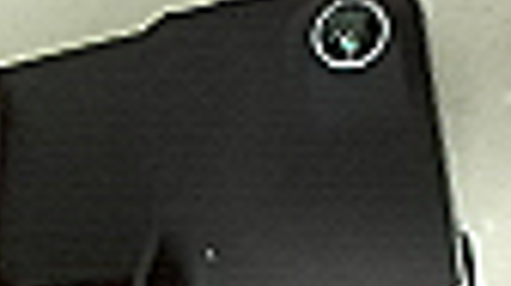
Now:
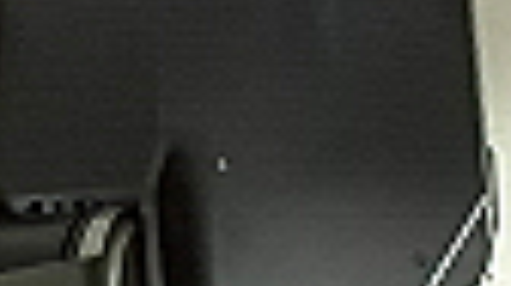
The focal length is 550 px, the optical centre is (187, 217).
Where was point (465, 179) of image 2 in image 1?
[440, 268]
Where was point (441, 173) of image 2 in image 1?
[416, 263]
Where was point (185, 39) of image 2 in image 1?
[173, 139]
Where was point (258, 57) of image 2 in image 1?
[241, 155]
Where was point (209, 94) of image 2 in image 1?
[197, 189]
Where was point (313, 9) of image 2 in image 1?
[290, 110]
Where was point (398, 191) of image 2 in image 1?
[377, 280]
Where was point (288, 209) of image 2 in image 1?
out of view
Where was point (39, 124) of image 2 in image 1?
[43, 213]
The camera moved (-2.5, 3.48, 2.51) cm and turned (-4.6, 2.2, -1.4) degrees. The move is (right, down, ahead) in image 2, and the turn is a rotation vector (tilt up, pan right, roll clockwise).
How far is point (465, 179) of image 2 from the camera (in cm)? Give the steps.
Match in image 1: (440, 268)
Lens distortion: small
Without the rotation = (440, 268) rotated by (4.6, -2.2, 1.4) degrees = (413, 229)
Disparity in x = 413 − 465 = -52 px
Pixels from centre = 413 − 187 = 226 px
Depth = (focal length × move right − pixels from centre × move ahead) / disparity = (550 × (-2.5) − 226 × 2.51) / (-52) = (-1375 − 567.26) / (-52) = -1942.26 / (-52) = 37.4 cm
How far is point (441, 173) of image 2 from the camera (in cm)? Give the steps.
Match in image 1: (416, 263)
Lens distortion: small
Without the rotation = (416, 263) rotated by (4.6, -2.2, 1.4) degrees = (390, 224)
Disparity in x = 390 − 441 = -51 px
Pixels from centre = 390 − 187 = 203 px
Depth = (focal length × move right − pixels from centre × move ahead) / disparity = (550 × (-2.5) − 203 × 2.51) / (-51) = (-1375 − 509.53) / (-51) = -1884.53 / (-51) = 37.0 cm
